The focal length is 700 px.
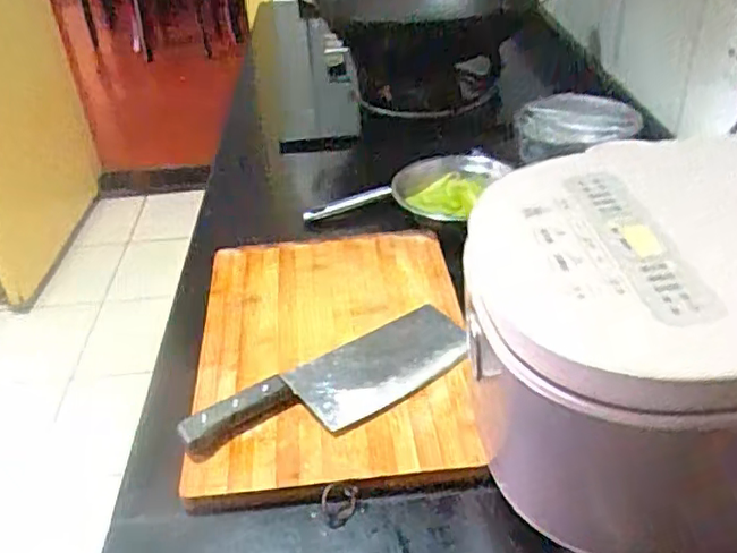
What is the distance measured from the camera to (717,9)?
1051 millimetres

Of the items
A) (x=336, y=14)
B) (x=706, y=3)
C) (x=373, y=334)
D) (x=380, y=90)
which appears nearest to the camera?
(x=373, y=334)

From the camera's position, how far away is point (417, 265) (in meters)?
0.792

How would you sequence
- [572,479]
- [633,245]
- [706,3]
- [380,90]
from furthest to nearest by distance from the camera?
1. [380,90]
2. [706,3]
3. [572,479]
4. [633,245]

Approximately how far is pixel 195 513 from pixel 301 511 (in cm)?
8.2

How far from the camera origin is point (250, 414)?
594 mm

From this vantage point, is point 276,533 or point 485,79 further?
point 485,79

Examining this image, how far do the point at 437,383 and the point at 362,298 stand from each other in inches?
6.40

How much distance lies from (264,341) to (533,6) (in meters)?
0.892

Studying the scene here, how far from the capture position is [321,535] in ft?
1.730

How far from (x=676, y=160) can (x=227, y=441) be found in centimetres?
42.0

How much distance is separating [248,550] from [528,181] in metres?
0.343

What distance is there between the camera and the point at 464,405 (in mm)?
599

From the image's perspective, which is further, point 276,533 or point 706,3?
point 706,3

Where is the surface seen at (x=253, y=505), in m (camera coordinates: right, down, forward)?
(-0.089, 0.178, 0.542)

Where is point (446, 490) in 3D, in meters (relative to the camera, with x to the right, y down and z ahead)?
(0.060, 0.165, 0.542)

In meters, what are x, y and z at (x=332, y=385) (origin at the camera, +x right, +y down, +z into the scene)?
(-0.032, 0.098, 0.631)

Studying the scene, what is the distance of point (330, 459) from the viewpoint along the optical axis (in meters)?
0.566

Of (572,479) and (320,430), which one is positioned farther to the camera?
(320,430)

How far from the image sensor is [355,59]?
4.394 feet

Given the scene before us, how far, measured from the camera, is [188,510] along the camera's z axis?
1.788 ft

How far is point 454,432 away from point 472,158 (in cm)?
47.1

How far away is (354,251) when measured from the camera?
820 millimetres
